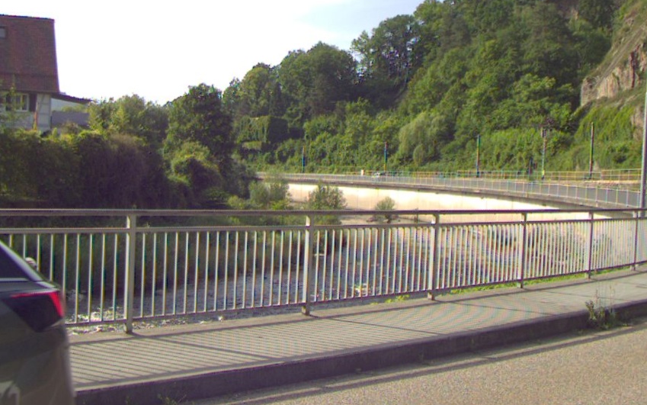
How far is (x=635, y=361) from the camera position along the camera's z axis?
806 centimetres

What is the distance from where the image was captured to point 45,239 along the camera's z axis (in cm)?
301

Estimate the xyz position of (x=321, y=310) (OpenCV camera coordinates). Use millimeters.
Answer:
(-55, 1240, 9114)

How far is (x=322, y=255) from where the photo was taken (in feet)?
30.2

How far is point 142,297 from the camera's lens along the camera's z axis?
122 inches

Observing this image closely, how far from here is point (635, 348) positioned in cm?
888

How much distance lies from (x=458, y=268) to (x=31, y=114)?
50.9m

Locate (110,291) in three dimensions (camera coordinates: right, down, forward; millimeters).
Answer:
(-920, 373, 3148)

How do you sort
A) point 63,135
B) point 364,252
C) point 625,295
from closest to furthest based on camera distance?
1. point 364,252
2. point 625,295
3. point 63,135

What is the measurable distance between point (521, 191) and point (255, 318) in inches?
2929

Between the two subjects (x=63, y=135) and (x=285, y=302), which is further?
(x=63, y=135)

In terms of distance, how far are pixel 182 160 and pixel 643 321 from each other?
184 ft

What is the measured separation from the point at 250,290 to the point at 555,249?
685 centimetres

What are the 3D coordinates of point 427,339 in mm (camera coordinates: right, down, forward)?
(1053, 1382, 8197)

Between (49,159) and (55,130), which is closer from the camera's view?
(49,159)

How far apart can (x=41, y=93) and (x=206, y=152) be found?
16.4 m

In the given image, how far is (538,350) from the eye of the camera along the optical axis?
8.43m

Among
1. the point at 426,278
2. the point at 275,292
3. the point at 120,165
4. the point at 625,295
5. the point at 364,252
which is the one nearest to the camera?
the point at 275,292

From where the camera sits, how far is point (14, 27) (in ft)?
189

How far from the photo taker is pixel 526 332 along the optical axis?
31.2ft

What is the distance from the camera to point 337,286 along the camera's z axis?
369 inches

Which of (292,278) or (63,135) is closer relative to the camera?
(292,278)

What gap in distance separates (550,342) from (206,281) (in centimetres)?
665
